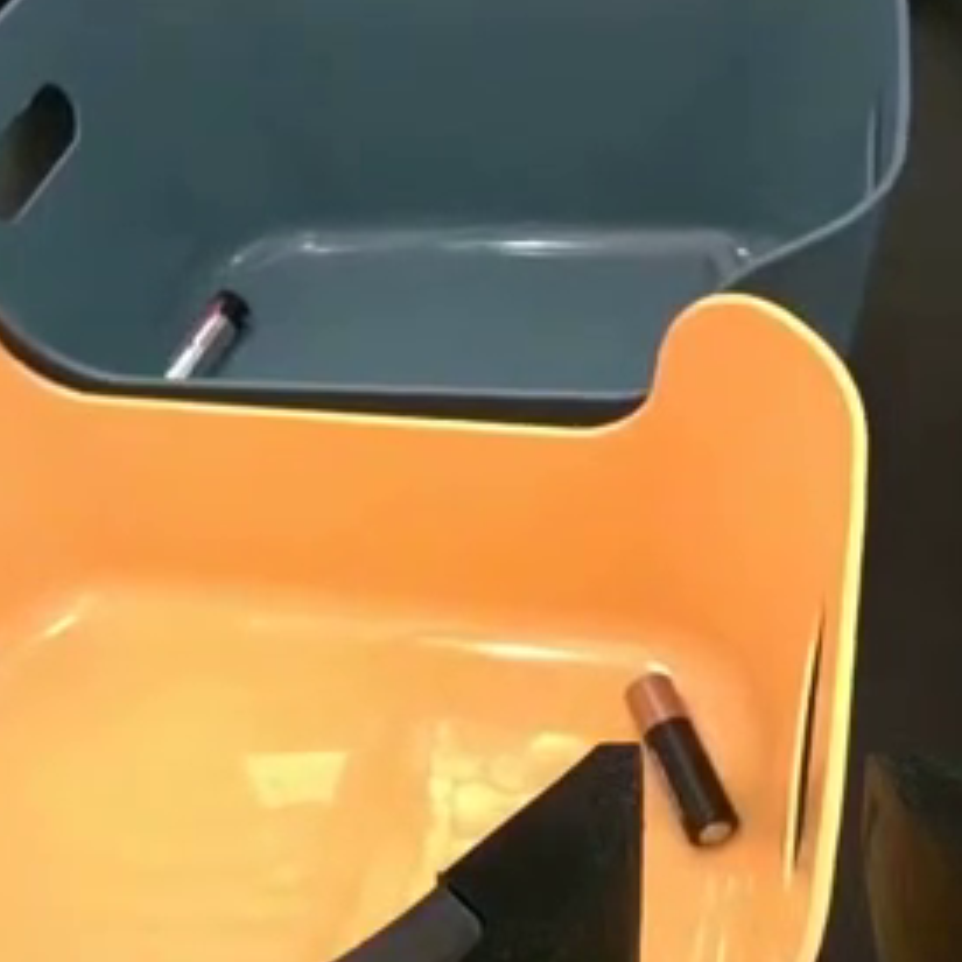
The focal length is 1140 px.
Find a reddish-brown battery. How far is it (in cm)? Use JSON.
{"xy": [676, 757], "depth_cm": 29.8}
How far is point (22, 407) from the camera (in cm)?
32.2
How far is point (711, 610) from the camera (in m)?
0.306
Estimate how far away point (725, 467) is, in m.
0.275
